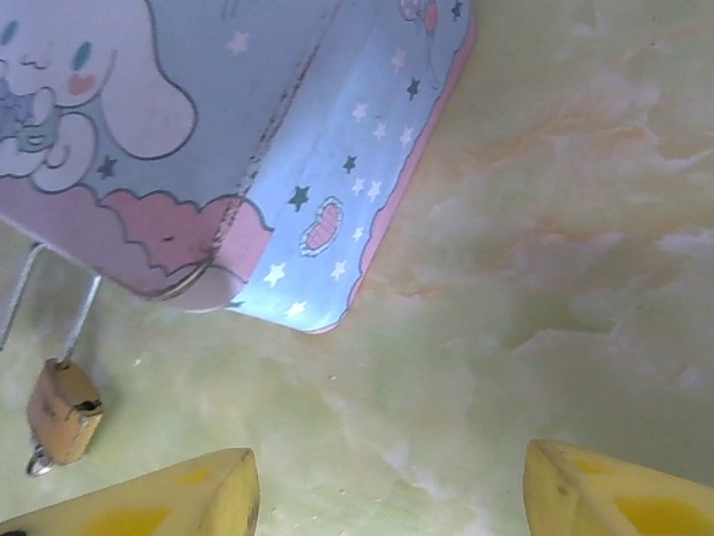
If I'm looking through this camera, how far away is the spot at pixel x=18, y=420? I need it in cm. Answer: around 21.7 centimetres
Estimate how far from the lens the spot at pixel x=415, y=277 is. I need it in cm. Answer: around 16.6 centimetres
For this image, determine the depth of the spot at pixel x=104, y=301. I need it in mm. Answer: around 215 millimetres
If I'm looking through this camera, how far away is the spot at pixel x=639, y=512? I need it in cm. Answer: around 7.0 centimetres
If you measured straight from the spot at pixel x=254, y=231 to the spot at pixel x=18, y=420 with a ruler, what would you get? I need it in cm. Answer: around 17.2 centimetres
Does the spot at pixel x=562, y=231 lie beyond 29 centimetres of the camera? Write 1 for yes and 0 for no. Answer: 0
